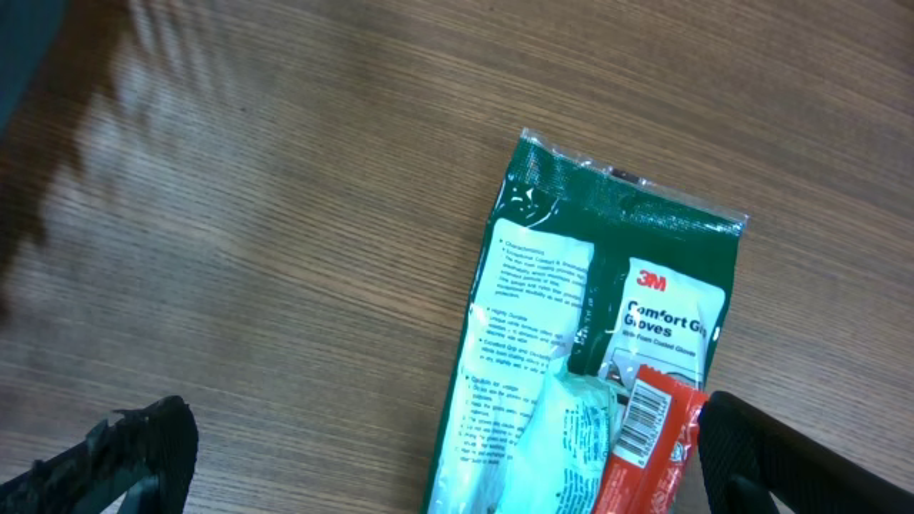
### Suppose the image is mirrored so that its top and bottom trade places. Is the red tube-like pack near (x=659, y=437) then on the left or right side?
Right.

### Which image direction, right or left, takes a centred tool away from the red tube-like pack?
Left.

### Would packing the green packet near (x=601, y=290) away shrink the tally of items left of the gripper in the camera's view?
No.

